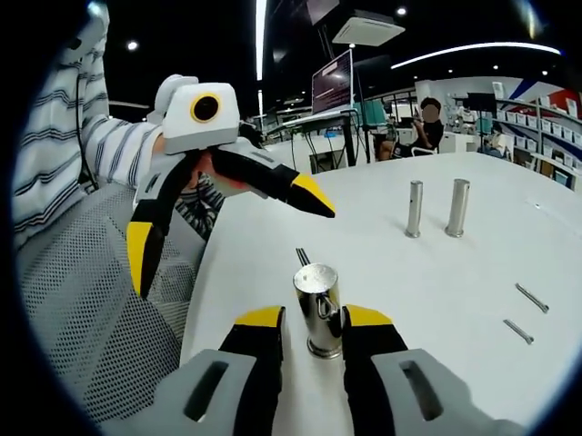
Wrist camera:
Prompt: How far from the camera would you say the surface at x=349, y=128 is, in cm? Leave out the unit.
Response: 73

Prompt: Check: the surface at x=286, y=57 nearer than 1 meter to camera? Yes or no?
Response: no

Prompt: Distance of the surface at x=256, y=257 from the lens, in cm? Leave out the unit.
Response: 21

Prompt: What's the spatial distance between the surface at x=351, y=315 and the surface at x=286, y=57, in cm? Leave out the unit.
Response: 440

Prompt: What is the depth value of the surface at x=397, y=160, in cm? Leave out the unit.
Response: 56

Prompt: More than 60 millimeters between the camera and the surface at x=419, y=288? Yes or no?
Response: yes

